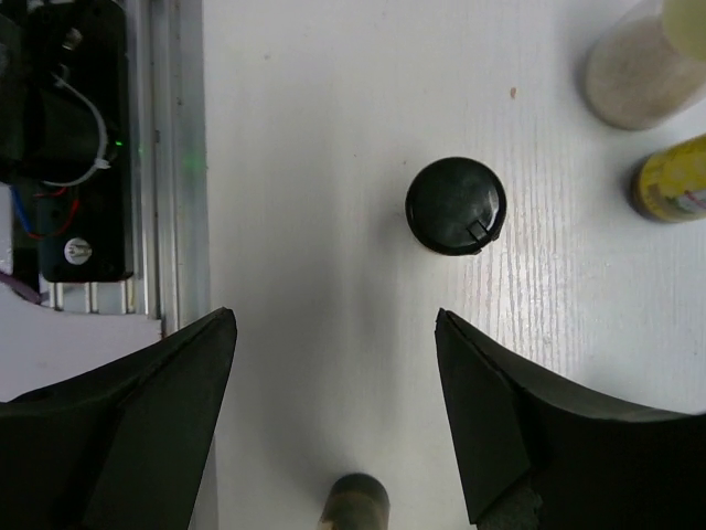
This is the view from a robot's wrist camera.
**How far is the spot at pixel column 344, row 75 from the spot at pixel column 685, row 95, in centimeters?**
19.1

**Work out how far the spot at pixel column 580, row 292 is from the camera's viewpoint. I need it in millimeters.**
268

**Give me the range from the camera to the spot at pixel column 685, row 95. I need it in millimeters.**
213

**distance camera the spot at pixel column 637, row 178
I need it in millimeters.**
251

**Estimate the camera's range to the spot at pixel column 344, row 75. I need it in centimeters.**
28.6

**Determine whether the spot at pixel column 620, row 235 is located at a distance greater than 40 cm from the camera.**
No.

